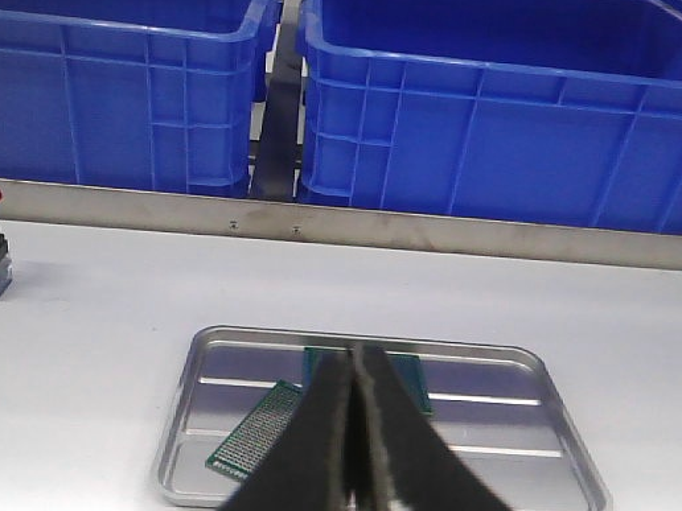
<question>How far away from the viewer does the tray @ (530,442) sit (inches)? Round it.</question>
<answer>15</answer>
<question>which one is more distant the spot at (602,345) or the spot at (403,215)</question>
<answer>spot at (403,215)</answer>
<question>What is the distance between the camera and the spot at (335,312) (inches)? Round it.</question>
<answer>20</answer>
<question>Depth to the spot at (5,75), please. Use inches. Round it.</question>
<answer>20</answer>
